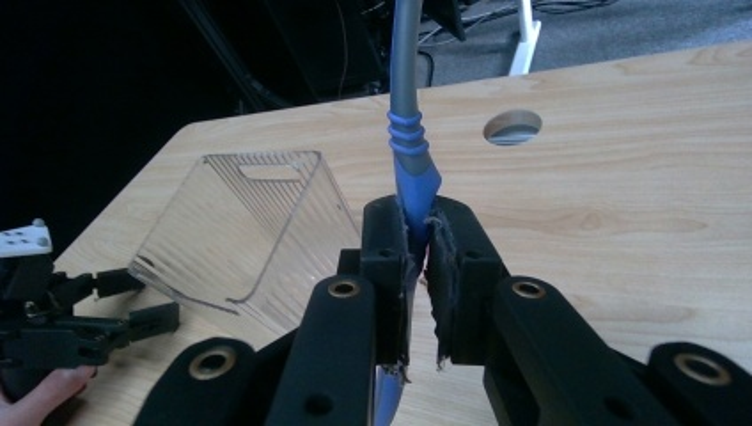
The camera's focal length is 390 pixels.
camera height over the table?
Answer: The lens's height over the table is 0.226 meters.
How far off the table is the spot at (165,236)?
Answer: Measured up from the table, the spot at (165,236) is at 0.100 meters.
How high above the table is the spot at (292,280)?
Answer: Measured up from the table, the spot at (292,280) is at 0.087 meters.
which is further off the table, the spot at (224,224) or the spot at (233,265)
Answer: Of the spot at (224,224) and the spot at (233,265), the spot at (224,224) is higher.
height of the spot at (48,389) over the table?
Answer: Measured up from the table, the spot at (48,389) is at 0.042 meters.
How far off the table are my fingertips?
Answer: The fingertips are 0.143 meters off the table.
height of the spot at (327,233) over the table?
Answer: The spot at (327,233) is 0.081 meters above the table.
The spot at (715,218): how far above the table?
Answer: The spot at (715,218) is 0.000 meters above the table.
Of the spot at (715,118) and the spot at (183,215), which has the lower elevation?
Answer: Of the spot at (715,118) and the spot at (183,215), the spot at (715,118) is lower.
